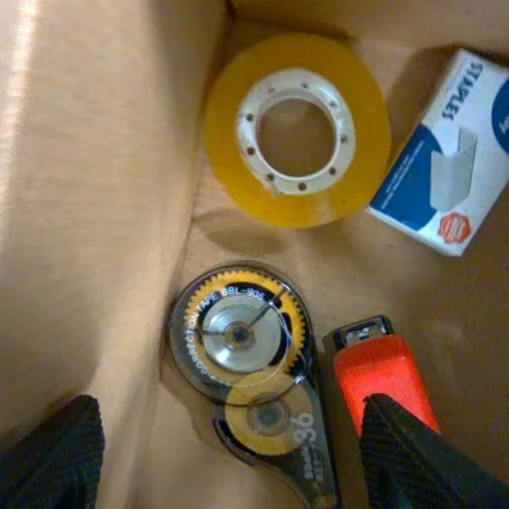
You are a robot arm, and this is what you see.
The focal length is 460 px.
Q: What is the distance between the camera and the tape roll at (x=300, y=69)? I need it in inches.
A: About 5.3 inches
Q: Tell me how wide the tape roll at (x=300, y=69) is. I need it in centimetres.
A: About 5.4 centimetres
